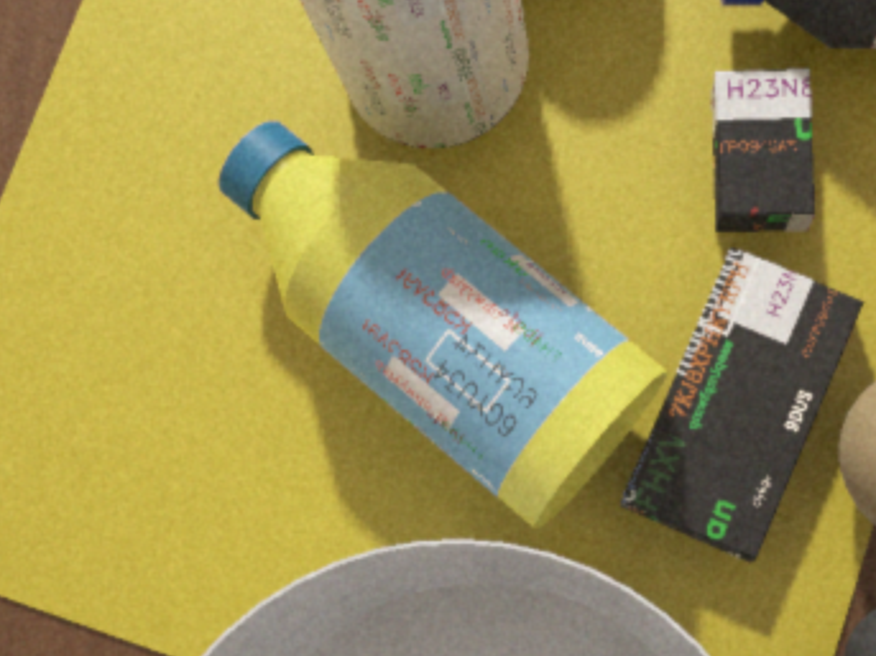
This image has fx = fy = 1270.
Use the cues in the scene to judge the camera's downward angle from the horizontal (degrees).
74°
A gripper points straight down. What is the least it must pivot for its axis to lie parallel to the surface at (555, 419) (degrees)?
81°
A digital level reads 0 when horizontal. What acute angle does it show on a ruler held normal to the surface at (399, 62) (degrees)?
0°
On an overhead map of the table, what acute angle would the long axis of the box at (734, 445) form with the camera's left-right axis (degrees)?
65°
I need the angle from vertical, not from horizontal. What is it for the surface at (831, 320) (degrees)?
90°
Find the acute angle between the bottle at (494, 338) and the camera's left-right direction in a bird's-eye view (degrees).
42°
